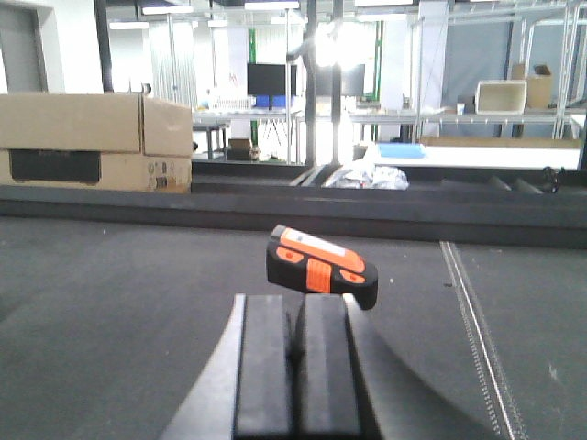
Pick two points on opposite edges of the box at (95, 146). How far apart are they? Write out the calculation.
Physical size ≈ 21.4 cm
Opposite edges: (94, 187), (97, 94)
Apparent size = √((97 - 94)² + (187 - 94)²) = 93 px
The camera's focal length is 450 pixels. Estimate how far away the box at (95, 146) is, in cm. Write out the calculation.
Distance = focal length · physical size / apparent size = 450 · 21.4 / 93 = 103.5 cm
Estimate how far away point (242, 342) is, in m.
0.098
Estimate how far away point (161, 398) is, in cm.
46.8
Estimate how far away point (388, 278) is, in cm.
74.4
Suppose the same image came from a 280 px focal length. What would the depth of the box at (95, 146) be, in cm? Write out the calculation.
Distance = focal length · physical size / apparent size = 280 · 21.4 / 93 = 64.4 cm
